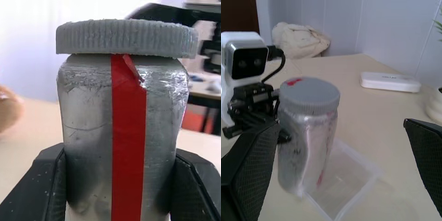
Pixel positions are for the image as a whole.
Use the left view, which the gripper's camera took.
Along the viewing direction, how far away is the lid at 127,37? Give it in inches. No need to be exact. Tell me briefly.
Roughly 3 inches from the viewpoint.

